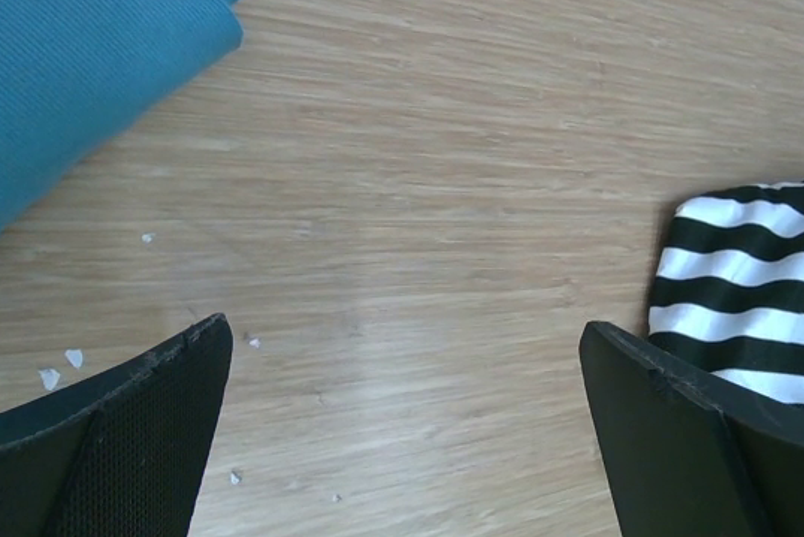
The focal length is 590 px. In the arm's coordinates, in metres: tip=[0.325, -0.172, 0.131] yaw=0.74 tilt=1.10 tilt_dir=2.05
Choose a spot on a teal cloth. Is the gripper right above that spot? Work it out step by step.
Teal cloth: at (88, 5)
Spot straight below the gripper: (289, 343)
Gap right in the image ~ -0.083 m
Gap up in the image ~ 0.105 m
Image right, in the arm's axes = (cos(yaw), sin(yaw)) = (cos(0.74), sin(0.74)) = (0.738, 0.674)
Image up, in the arm's axes = (-sin(yaw), cos(yaw)) = (-0.674, 0.738)
Move = gap right * image right + gap up * image up = -0.083 * (0.738, 0.674) + 0.105 * (-0.674, 0.738) = (-0.132, 0.022) m
New position = tip + move = (0.325, -0.172) + (-0.132, 0.022) = (0.193, -0.150) m
Length of the move = sqrt((-0.132)**2 + 0.022**2) = 0.134 m
Lined up (within 0.02 m)? 0.134 >= 0.02, so no
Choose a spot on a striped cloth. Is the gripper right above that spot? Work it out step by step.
Striped cloth: at (776, 295)
Spot straight below the gripper: (289, 343)
Gap right in the image ~ 0.275 m
Gap up in the image ~ 0.028 m
Image right, in the arm's axes = (cos(yaw), sin(yaw)) = (cos(0.74), sin(0.74)) = (0.738, 0.674)
Image up, in the arm's axes = (-sin(yaw), cos(yaw)) = (-0.674, 0.738)
Move = gap right * image right + gap up * image up = 0.275 * (0.738, 0.674) + 0.028 * (-0.674, 0.738) = (0.184, 0.206) m
New position = tip + move = (0.325, -0.172) + (0.184, 0.206) = (0.509, 0.034) m
Length of the move = sqrt(0.184**2 + 0.206**2) = 0.276 m
Lined up (within 0.02 m)? 0.276 >= 0.02, so no
